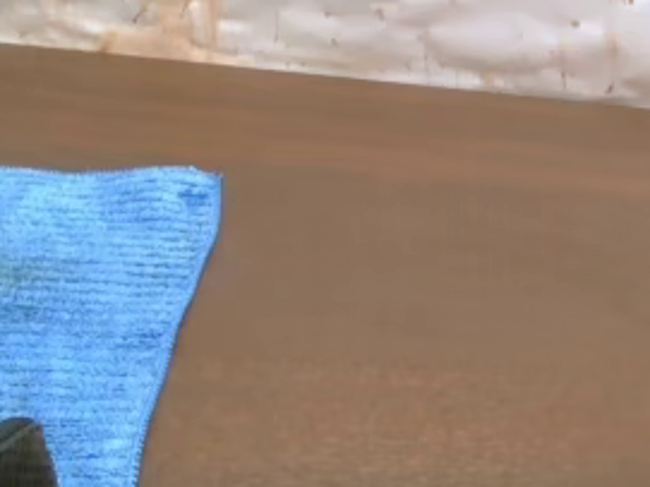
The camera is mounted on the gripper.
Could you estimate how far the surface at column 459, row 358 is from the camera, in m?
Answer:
Approx. 0.359 m.
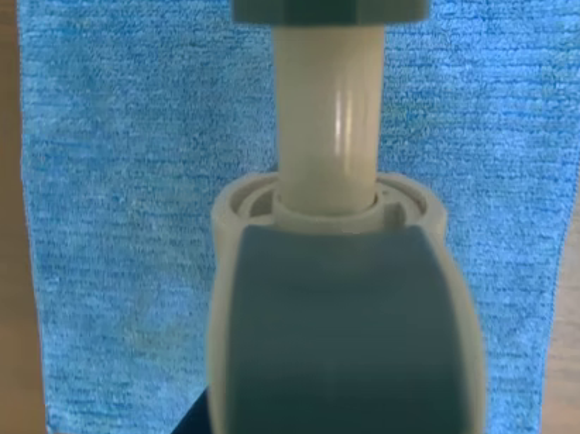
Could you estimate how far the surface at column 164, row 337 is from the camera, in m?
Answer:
Approx. 0.268 m.
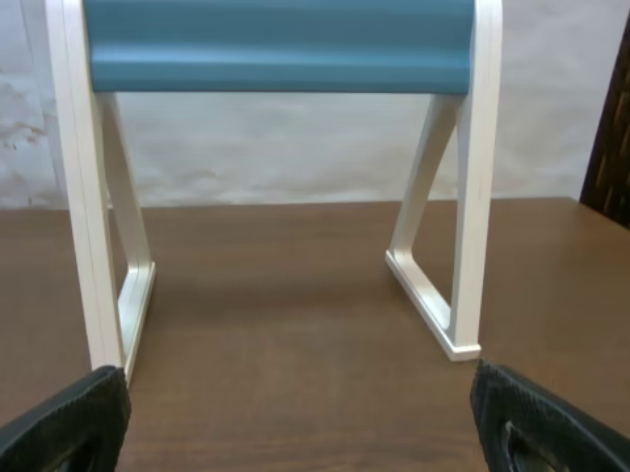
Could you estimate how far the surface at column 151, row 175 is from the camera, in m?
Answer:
Approx. 0.596 m.
